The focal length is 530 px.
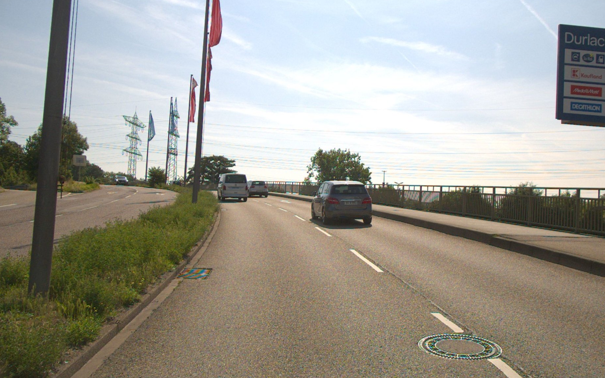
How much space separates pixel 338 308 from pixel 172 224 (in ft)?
28.8

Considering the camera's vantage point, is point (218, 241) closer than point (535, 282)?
No

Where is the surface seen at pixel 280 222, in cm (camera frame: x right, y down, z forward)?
(-87, 123, 2043)

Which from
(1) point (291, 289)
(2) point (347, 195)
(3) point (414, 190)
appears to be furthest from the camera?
(3) point (414, 190)

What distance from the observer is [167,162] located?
68.1 metres

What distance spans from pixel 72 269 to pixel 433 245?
8863 mm

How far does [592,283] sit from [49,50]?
8.07 metres

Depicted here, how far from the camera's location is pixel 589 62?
37.8ft

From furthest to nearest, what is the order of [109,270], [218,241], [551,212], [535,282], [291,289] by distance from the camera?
[551,212] > [218,241] > [535,282] > [291,289] > [109,270]

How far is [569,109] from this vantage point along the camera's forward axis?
1140 cm

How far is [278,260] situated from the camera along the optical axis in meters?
10.8

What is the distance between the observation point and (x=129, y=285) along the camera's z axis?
689 cm

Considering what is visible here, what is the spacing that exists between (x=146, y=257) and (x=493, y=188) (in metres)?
14.6

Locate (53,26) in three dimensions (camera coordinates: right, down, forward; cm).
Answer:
(-270, -169, 577)

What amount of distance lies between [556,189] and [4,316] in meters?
15.1

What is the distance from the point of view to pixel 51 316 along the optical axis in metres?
5.19

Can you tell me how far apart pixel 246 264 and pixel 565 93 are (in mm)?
7627

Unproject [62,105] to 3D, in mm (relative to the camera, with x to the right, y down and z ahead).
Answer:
(-2608, -862, 5796)

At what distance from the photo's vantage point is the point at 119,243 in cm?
771

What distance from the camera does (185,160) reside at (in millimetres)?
53071

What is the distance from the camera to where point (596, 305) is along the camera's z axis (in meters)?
6.67

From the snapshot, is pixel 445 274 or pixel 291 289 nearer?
pixel 291 289

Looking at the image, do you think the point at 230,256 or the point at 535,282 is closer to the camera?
the point at 535,282
